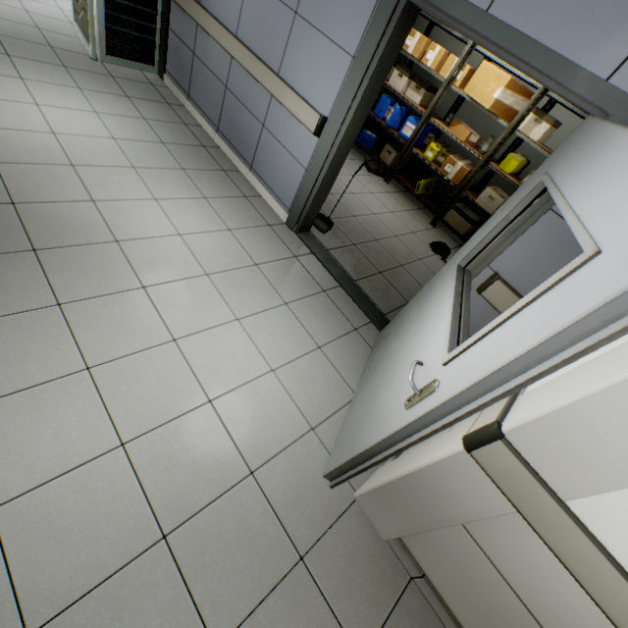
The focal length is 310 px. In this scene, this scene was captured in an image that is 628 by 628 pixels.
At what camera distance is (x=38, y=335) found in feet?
5.94

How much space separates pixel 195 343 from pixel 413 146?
5263 mm

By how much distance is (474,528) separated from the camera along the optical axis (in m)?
1.45

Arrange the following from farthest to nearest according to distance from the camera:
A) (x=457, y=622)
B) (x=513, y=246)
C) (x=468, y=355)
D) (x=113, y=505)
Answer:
(x=513, y=246) → (x=457, y=622) → (x=113, y=505) → (x=468, y=355)

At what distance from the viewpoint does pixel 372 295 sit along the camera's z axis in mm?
3426

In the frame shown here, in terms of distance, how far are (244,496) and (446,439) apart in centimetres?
113

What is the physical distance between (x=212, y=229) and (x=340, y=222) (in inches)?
71.4

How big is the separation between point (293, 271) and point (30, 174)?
227 cm

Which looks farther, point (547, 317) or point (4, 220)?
point (4, 220)

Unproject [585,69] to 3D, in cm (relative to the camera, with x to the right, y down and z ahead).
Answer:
(142, -128, 164)

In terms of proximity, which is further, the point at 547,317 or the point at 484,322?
the point at 484,322

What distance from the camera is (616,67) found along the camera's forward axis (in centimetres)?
159

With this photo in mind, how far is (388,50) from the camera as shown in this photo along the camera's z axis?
93.4 inches

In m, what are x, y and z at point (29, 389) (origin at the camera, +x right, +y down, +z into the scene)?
(-1.48, 0.39, 1.63)

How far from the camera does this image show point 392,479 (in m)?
1.70

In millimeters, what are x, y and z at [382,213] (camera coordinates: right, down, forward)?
(1068, -1575, 4918)

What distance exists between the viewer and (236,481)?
1.77m

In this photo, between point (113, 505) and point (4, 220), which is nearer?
point (113, 505)

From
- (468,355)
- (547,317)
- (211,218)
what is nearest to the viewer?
(547,317)

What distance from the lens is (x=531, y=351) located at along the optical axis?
95 cm

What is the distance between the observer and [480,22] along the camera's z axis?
1891 millimetres

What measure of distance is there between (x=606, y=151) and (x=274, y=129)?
116 inches

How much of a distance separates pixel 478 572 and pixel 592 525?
0.67 metres
